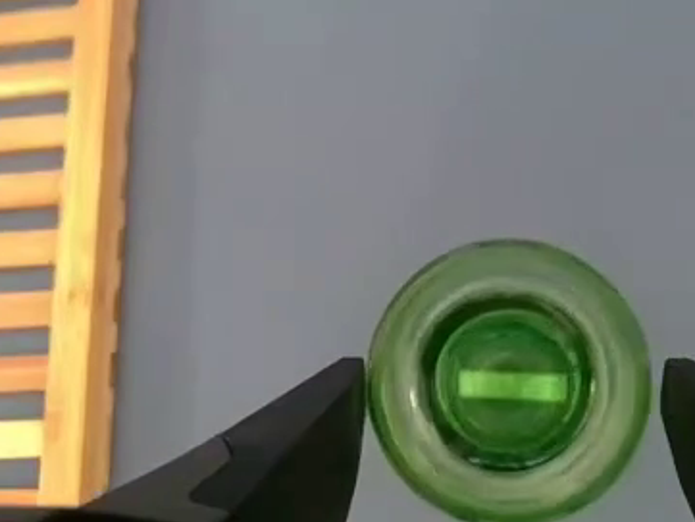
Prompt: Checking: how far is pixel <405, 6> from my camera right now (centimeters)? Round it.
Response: 27

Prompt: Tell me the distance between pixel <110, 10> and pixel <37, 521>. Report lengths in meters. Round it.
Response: 0.29

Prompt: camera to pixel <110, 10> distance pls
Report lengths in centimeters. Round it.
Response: 29

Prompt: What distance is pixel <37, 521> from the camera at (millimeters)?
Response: 38

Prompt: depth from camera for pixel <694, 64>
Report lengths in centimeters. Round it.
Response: 23

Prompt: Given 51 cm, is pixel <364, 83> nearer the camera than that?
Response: Yes.

